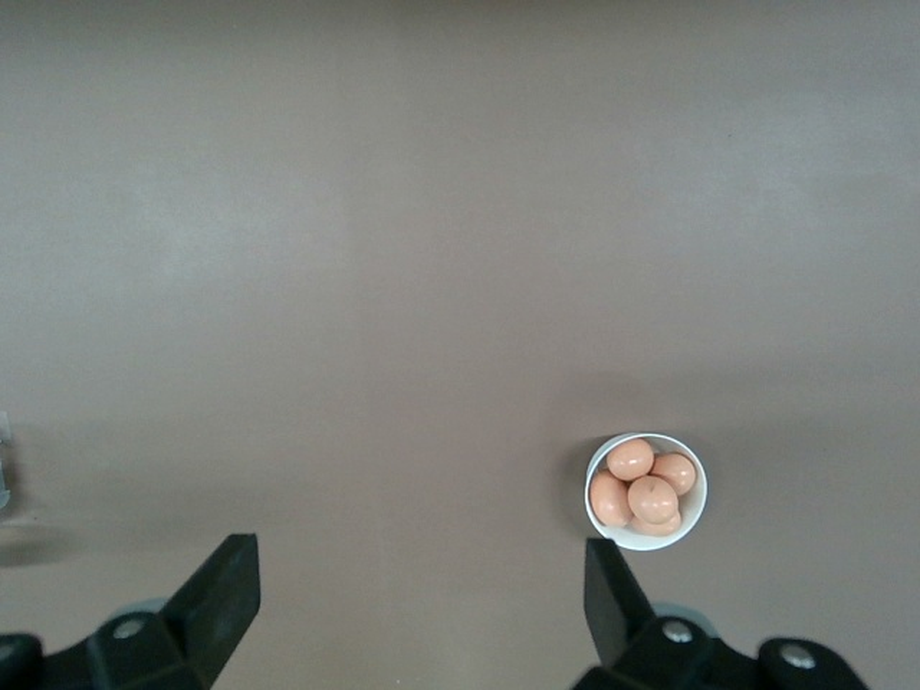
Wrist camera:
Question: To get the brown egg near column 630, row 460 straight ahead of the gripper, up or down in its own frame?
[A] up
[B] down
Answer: B

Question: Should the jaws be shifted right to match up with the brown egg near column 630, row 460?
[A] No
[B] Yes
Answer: B

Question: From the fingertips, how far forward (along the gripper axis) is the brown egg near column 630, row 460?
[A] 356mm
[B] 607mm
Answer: A

